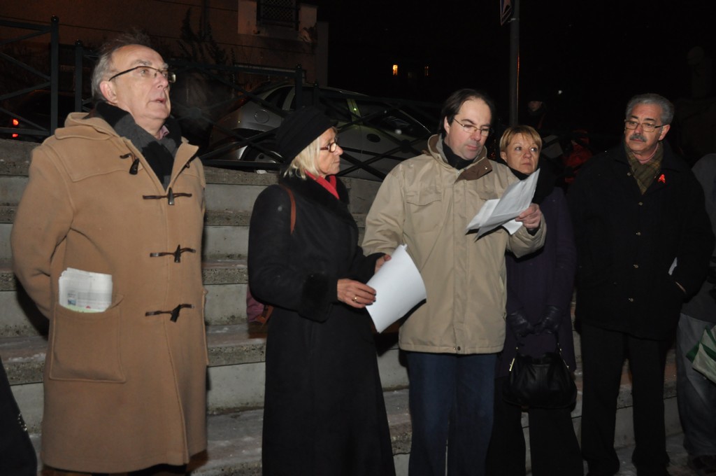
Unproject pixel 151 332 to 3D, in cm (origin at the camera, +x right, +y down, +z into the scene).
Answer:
(-70, 32, 227)

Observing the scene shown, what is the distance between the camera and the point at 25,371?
10.3 feet

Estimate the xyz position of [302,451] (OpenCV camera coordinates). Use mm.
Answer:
(-209, 801, 2504)

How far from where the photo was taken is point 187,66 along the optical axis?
5578mm

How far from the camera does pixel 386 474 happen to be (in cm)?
261

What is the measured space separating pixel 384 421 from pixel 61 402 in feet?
3.88

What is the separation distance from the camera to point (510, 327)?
10.5 feet

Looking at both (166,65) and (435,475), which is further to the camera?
(435,475)

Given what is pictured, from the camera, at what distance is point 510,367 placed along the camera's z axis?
10.6ft

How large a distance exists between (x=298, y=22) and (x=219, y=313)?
39.6ft

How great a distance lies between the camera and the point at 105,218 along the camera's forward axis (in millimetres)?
2207

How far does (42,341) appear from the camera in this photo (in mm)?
3504

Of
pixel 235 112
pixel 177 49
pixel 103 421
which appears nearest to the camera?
pixel 103 421

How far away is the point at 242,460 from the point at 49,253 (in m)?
1.40

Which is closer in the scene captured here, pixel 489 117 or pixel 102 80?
pixel 102 80

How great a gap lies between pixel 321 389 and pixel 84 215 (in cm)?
105

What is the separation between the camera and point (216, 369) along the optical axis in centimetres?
355

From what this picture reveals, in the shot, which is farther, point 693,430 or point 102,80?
point 693,430

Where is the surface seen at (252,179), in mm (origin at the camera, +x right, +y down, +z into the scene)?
(-865, -480, 5473)

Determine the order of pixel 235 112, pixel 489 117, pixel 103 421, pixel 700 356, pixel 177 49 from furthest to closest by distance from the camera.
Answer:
pixel 177 49, pixel 235 112, pixel 700 356, pixel 489 117, pixel 103 421

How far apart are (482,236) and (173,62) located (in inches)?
145

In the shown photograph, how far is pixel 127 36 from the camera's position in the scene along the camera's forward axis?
248 centimetres

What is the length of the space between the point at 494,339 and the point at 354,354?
72 cm
